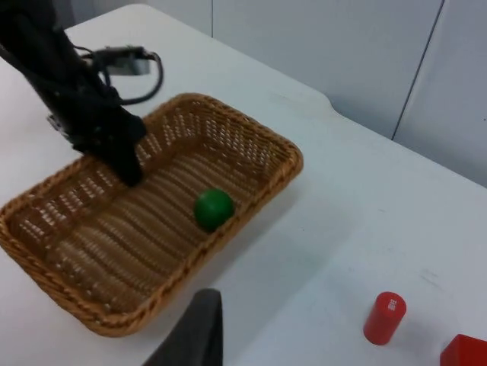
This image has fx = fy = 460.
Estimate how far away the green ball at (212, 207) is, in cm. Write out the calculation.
Physical size ≈ 4.9 cm
Edge pixels: (197, 222), (227, 194)
Size in pixels = √((227 - 197)² + (222 - 194)²) = 41 px
Distance = focal length · physical size / size in pixels = 460 · 4.9 / 41 = 55.0 cm
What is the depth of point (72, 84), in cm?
45.6
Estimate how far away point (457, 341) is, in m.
0.447
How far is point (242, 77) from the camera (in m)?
0.830
